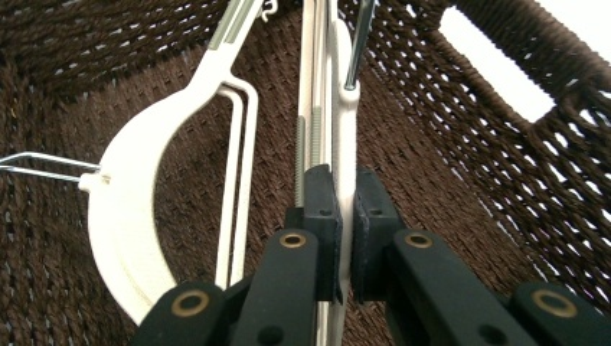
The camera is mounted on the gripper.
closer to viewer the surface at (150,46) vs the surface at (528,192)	the surface at (528,192)
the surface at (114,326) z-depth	193 mm
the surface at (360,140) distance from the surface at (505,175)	100 mm
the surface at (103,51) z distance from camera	240 mm
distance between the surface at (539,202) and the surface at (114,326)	270 mm
